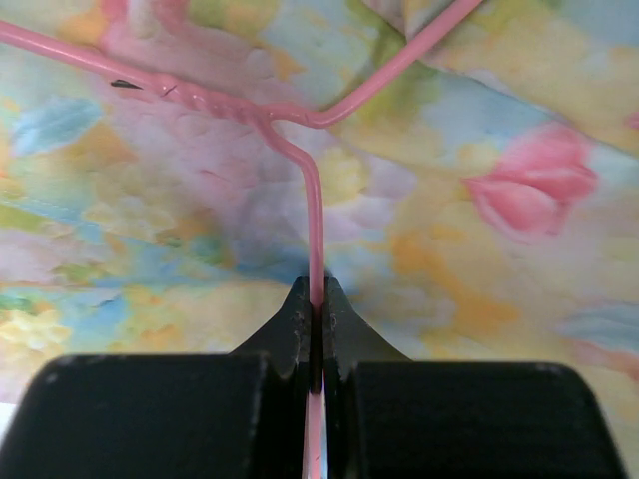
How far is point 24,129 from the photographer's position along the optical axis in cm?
10.0

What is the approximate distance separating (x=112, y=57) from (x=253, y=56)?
0.113 ft

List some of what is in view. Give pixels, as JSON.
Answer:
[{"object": "thin pale pink wire hanger", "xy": [313, 215]}]

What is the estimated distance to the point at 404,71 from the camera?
0.362 ft

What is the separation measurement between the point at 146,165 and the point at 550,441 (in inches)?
4.18

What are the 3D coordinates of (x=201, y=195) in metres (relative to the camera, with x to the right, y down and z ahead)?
(-0.034, -0.013, 0.110)

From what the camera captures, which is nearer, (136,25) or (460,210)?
(136,25)

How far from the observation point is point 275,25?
93mm

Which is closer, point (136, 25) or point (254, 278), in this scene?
point (136, 25)

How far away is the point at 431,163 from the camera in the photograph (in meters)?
0.109

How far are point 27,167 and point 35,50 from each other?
29 mm

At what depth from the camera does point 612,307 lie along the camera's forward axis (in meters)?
0.130

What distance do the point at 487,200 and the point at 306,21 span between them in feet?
0.243

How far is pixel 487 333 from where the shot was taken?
13.4 centimetres

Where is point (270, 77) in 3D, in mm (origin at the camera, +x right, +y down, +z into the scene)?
(-14, -43, 100)

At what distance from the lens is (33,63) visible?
0.315 feet

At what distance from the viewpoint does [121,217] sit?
0.363ft

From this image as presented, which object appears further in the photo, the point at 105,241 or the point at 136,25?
the point at 105,241
